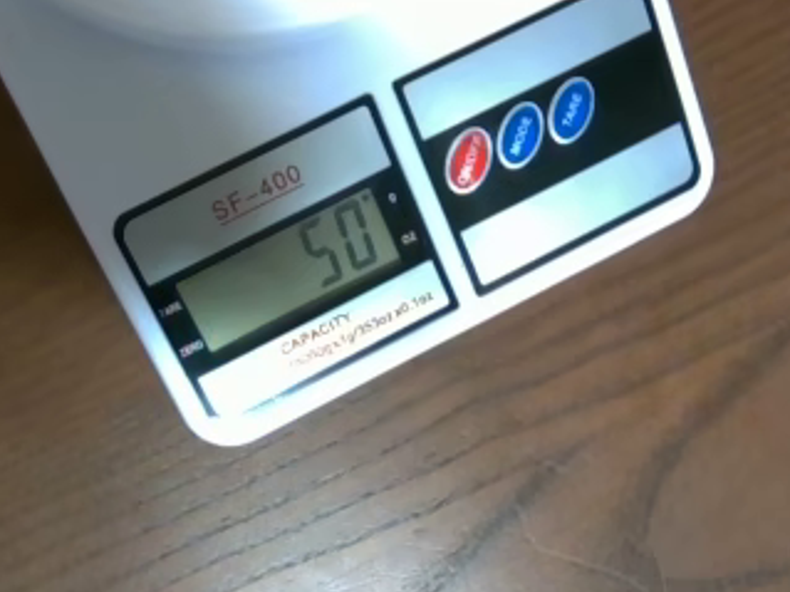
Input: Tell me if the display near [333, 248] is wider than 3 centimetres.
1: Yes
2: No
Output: 2
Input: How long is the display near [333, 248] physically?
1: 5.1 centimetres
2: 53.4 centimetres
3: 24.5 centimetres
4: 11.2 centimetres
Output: 1
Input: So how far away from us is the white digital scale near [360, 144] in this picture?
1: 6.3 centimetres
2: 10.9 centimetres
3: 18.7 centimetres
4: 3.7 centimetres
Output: 3
